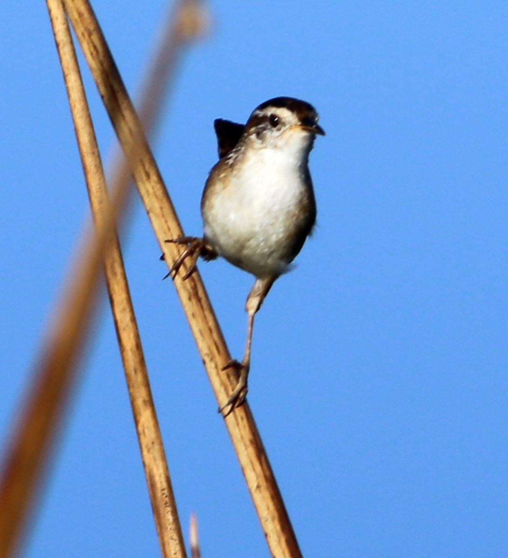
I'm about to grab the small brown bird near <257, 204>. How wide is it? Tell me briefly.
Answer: Something like 3.2 cm.
